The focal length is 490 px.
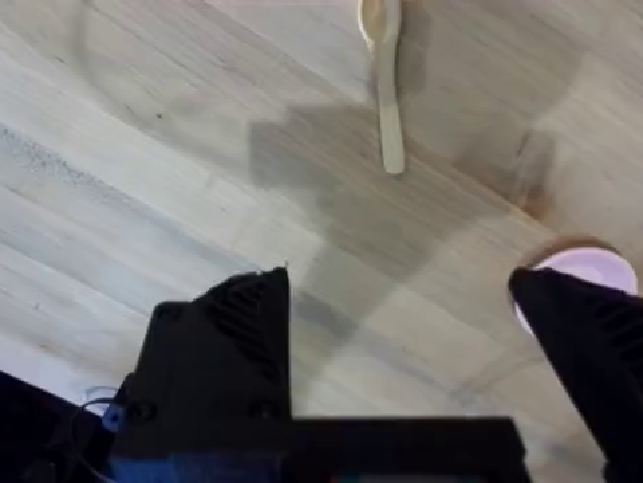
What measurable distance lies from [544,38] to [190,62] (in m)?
0.206

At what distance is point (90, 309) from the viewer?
379mm

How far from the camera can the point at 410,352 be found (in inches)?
15.42

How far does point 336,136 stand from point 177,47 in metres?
0.110

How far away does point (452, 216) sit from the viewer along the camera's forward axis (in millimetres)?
337

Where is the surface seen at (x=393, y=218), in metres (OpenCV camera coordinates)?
(0.049, -0.016, 0.338)

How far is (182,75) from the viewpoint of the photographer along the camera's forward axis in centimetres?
29.6

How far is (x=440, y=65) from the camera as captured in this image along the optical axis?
0.293m

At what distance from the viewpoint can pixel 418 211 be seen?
1.102ft

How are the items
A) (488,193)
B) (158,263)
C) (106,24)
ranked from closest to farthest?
(106,24)
(488,193)
(158,263)

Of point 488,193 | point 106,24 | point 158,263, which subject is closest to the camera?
point 106,24

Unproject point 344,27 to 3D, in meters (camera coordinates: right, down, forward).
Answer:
(0.013, -0.123, 0.284)

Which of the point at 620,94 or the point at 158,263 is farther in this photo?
the point at 158,263

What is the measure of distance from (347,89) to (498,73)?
0.089m

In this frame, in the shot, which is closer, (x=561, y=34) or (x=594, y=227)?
(x=561, y=34)

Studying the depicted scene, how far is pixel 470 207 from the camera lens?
0.334 m

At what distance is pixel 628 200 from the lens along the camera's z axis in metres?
0.330

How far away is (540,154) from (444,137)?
0.203 feet

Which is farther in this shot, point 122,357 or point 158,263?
point 122,357

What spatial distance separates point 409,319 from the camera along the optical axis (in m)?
0.377

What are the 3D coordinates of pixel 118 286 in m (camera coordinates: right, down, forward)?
(-0.157, 0.035, 0.368)

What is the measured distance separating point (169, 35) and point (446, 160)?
18.7cm

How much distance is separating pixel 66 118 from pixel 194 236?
114mm
